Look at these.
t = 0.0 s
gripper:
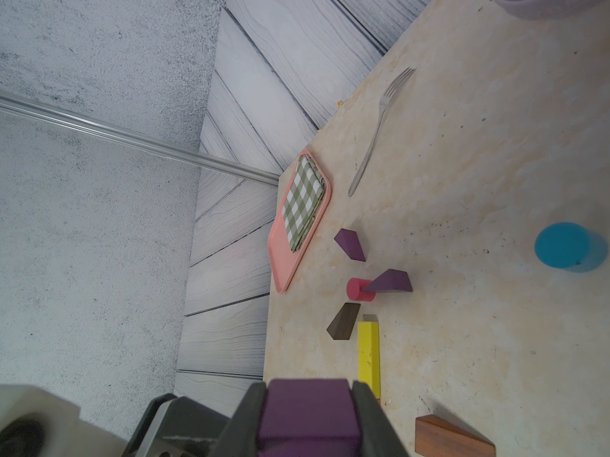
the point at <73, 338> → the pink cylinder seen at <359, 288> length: 66.4 centimeters.
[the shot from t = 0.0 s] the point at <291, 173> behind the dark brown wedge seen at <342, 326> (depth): 37.1 centimeters.
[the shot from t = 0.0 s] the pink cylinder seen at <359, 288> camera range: 34.7 centimeters.
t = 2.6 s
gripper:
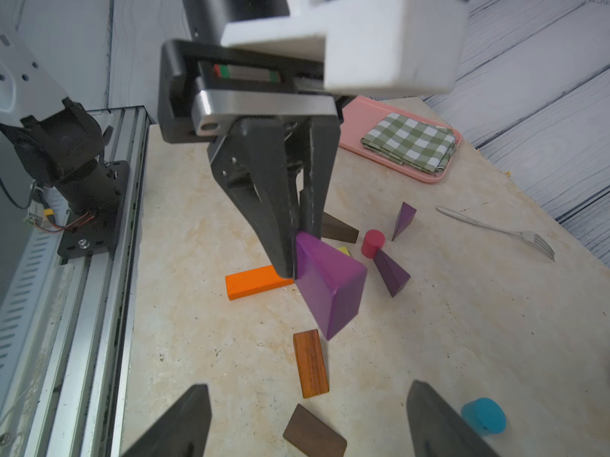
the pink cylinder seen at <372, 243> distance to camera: 36.5 centimeters.
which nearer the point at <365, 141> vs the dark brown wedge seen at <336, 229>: The dark brown wedge seen at <336, 229>.
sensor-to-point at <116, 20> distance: 53.6 centimeters.
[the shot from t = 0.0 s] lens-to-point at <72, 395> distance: 55.7 centimeters.
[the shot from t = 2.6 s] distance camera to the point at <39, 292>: 33.2 centimeters.
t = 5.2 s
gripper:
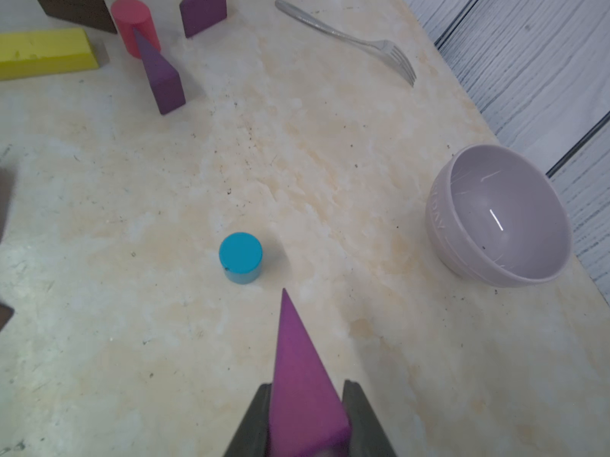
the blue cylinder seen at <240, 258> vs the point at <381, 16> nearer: The blue cylinder seen at <240, 258>.
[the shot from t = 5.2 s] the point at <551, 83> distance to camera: 29.2 centimeters.
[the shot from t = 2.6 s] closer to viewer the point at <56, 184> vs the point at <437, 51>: The point at <437, 51>.
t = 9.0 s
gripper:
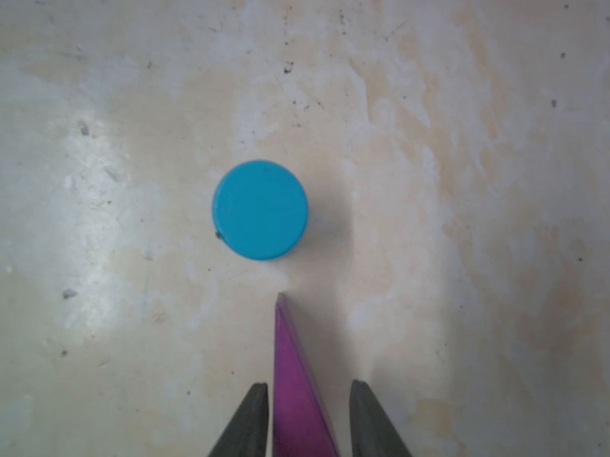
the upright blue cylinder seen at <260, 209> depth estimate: 8.1 centimeters.
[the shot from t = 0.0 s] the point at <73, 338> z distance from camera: 58.4 centimeters.
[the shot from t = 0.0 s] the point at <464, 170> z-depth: 26.9 centimeters.
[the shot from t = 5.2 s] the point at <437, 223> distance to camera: 20.2 centimeters.
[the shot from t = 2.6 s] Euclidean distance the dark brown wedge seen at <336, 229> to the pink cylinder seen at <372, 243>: 5.9 centimeters.
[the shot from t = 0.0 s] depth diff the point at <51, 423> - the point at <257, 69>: -43.1 centimeters.
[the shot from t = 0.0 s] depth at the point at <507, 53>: 25.1 centimeters.
